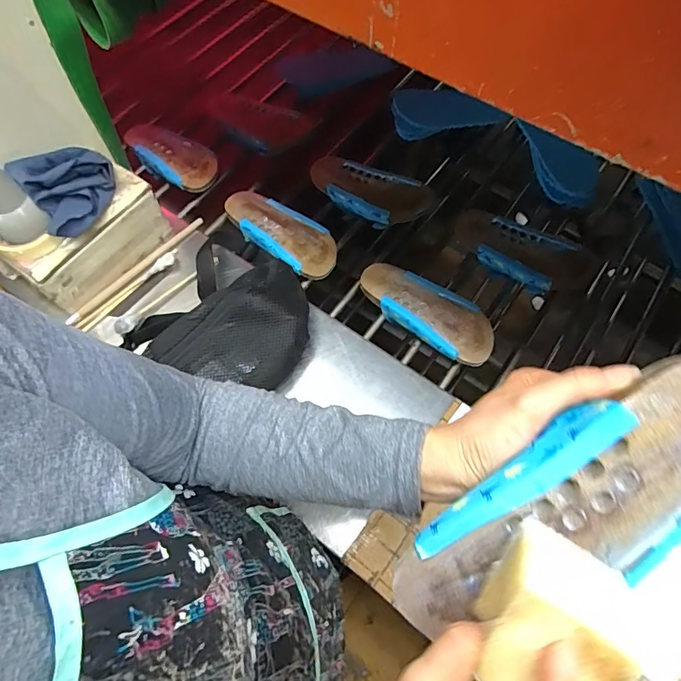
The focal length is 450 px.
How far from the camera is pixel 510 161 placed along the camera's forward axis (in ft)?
3.957

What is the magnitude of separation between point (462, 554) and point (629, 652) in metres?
0.260

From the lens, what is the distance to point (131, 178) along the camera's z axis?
2.024 feet

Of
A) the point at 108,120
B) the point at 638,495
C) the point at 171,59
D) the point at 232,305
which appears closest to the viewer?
the point at 638,495

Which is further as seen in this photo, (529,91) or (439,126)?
(439,126)

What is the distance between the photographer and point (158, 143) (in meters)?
0.777

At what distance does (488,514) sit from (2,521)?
0.706 feet

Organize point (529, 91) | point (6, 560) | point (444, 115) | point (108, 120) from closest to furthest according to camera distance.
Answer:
1. point (6, 560)
2. point (529, 91)
3. point (108, 120)
4. point (444, 115)

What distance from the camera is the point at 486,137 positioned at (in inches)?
44.90

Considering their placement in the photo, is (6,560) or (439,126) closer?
(6,560)

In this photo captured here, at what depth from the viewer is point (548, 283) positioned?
67.0 centimetres

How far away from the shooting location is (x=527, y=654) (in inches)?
7.20

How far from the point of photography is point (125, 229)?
61.4cm

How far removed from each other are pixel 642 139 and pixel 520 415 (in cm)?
15.8

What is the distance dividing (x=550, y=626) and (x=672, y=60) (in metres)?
0.253

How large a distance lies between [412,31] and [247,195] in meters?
0.511

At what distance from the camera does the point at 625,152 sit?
243 mm

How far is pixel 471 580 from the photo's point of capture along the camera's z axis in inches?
9.56

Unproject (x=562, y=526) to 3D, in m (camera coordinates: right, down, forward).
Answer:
(0.115, 0.096, 0.231)

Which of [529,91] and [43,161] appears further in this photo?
[43,161]

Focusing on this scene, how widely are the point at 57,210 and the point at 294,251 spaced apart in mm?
309

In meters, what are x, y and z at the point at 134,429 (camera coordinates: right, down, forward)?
(-0.116, 0.050, 0.253)

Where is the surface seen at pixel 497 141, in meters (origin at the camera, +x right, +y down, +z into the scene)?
(0.406, -0.514, 1.151)
